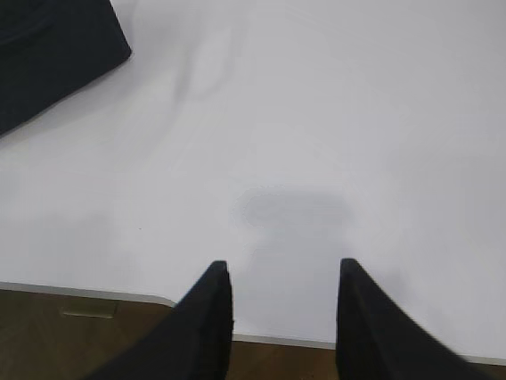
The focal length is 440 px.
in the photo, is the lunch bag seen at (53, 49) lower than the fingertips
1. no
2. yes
1
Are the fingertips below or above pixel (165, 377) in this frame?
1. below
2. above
2
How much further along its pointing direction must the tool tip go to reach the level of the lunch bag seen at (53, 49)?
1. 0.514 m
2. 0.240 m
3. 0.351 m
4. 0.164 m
3
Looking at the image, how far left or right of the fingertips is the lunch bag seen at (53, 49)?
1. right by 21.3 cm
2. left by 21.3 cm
2
